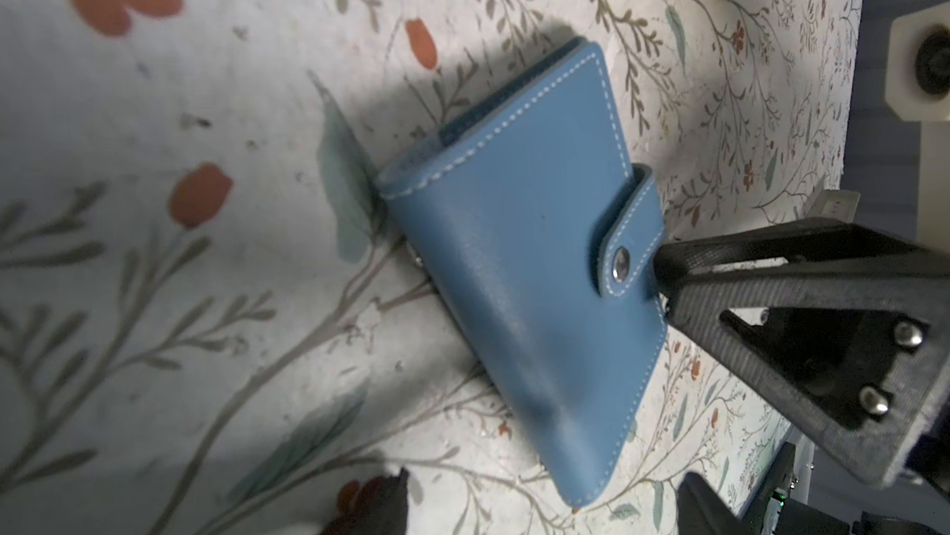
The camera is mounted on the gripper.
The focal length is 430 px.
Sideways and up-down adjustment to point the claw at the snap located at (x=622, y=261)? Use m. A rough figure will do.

Right 0.02 m, up 0.03 m

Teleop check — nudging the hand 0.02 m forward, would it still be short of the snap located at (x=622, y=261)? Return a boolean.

True

